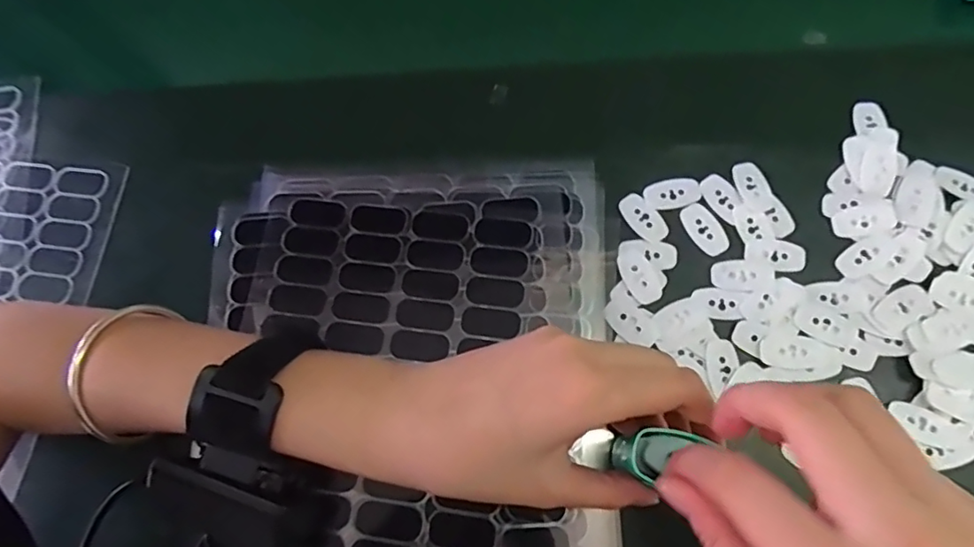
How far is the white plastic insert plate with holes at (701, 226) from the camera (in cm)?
30.3
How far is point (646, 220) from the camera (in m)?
0.304
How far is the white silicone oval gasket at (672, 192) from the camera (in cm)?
30.8
